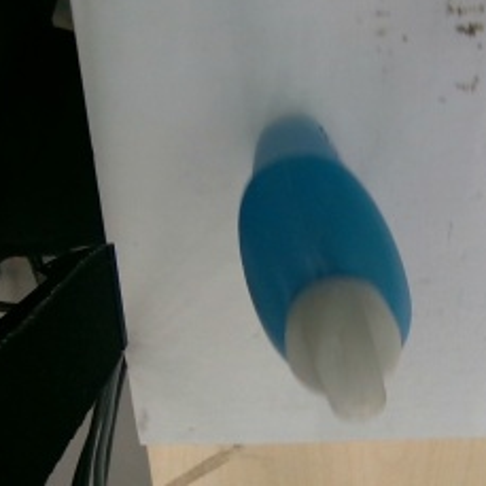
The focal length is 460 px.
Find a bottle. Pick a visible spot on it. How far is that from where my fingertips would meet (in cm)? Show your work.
Where the fingertips would meet: pixel (324, 257), depth ≈ 11.2 cm
Bottle: pixel (321, 257), depth ≈ 13.7 cm
Ahead = object depth − fingertip depth = 13.7 − 11.2 = 2.5 cm
Right of the fingertips ≈ 0.1 cm
Down from the fingertips ≈ 0.2 cm
Distance = √(ahead² + right² + down²) = √(2.5² + 0.1² + 0.2²) = 2.5 cm
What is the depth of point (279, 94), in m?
0.29
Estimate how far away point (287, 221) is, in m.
0.14
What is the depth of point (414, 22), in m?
0.28
